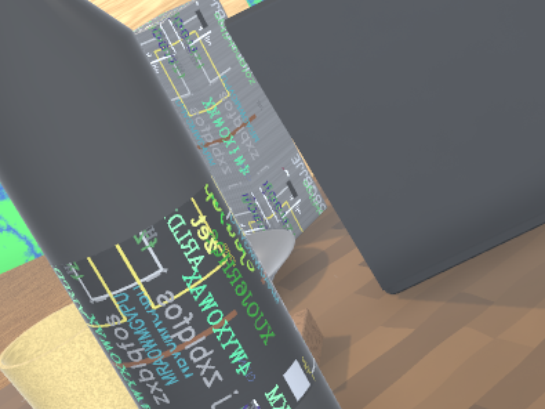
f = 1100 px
Can you tell if the box at [231, 118] is more than 50 centimetres away from the camera?
Answer:
yep
Need depth of the bottle at [137, 231] from the camera. (in centimetres) Digits only.
Answer:
50.1
The point at [217, 248] — depth (centimetres)? Digits only.
Answer:
52.0
Depth estimate for the point at [315, 196], please. (in centimetres) Digits only.
Answer:
93.7
